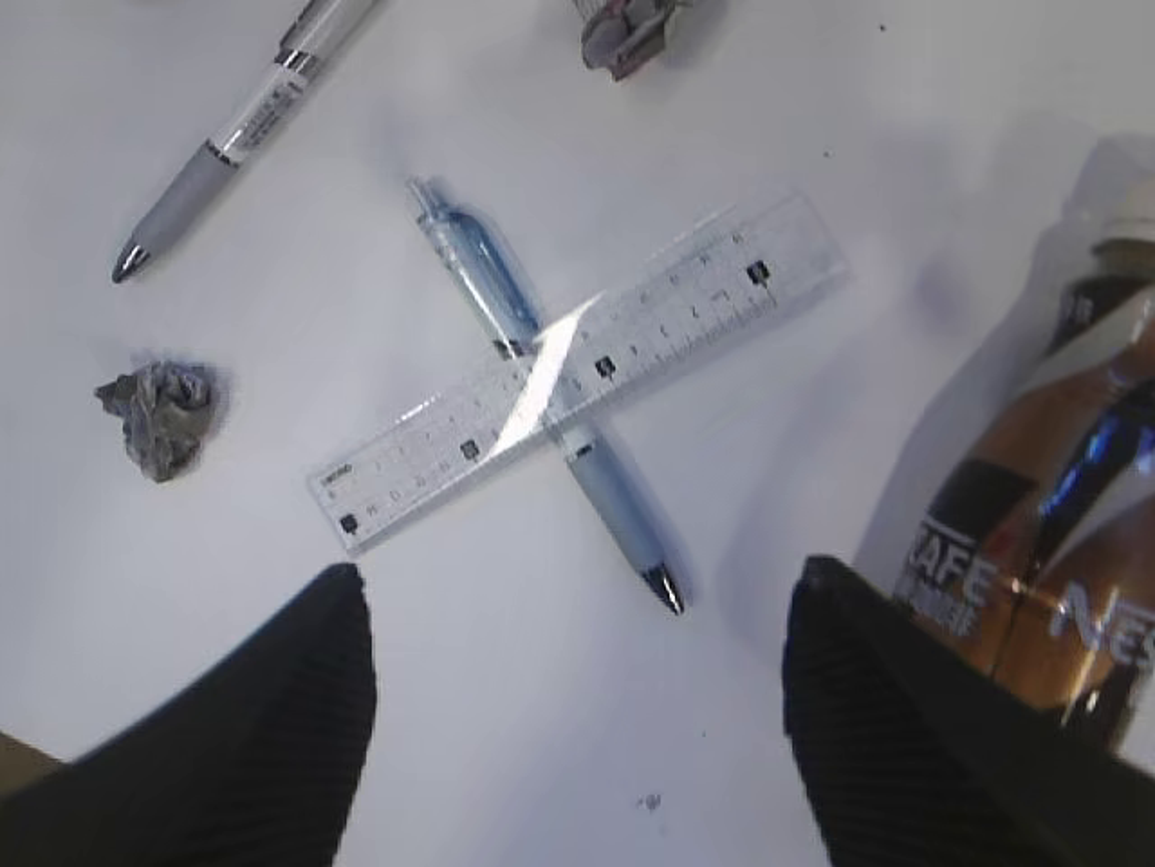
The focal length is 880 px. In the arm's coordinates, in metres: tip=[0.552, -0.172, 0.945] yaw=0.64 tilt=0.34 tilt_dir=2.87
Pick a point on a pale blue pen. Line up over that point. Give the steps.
Pale blue pen: pixel (466, 251)
Going straight down, the gripper lands at: (665, 407)
Offset right in the picture: about -0.060 m
Offset up in the picture: about 0.046 m
Picture right, in the arm's axes = (cos(yaw), sin(yaw)) = (cos(0.64), sin(0.64)) = (0.802, 0.597)
Picture up, in the arm's axes = (-sin(yaw), cos(yaw)) = (-0.597, 0.802)
Move = offset right * picture right + offset up * picture up = -0.060 * (0.802, 0.597) + 0.046 * (-0.597, 0.802) = (-0.076, 0.001) m
Goal = tip + move = (0.552, -0.172) + (-0.076, 0.001) = (0.476, -0.171) m
Length of the move = sqrt((-0.076)^2 + 0.001^2) = 0.076 m
Lined up before moving (within 0.02 m)? 0.076 >= 0.02, so no
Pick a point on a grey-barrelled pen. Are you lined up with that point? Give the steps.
Grey-barrelled pen: pixel (190, 197)
Going straight down, the gripper lands at: (665, 407)
Offset right in the picture: about -0.148 m
Offset up in the picture: about 0.061 m
Picture right, in the arm's axes = (cos(yaw), sin(yaw)) = (cos(0.64), sin(0.64)) = (0.802, 0.597)
Picture up, in the arm's axes = (-sin(yaw), cos(yaw)) = (-0.597, 0.802)
Move = offset right * picture right + offset up * picture up = -0.148 * (0.802, 0.597) + 0.061 * (-0.597, 0.802) = (-0.155, -0.039) m
Goal = tip + move = (0.552, -0.172) + (-0.155, -0.039) = (0.397, -0.211) m
Length of the move = sqrt((-0.155)^2 + (-0.039)^2) = 0.160 m
Lined up (within 0.02 m)? 0.160 >= 0.02, so no
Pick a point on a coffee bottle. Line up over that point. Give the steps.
Coffee bottle: pixel (1029, 569)
Going straight down, the gripper lands at: (665, 407)
Offset right in the picture: about 0.085 m
Offset up in the picture: about -0.023 m
Picture right, in the arm's axes = (cos(yaw), sin(yaw)) = (cos(0.64), sin(0.64)) = (0.802, 0.597)
Picture up, in the arm's axes = (-sin(yaw), cos(yaw)) = (-0.597, 0.802)
Move = offset right * picture right + offset up * picture up = 0.085 * (0.802, 0.597) + (-0.023) * (-0.597, 0.802) = (0.082, 0.032) m
Goal = tip + move = (0.552, -0.172) + (0.082, 0.032) = (0.634, -0.140) m
Length of the move = sqrt(0.082^2 + 0.032^2) = 0.088 m
Lined up before moving (within 0.02 m)? 0.088 >= 0.02, so no
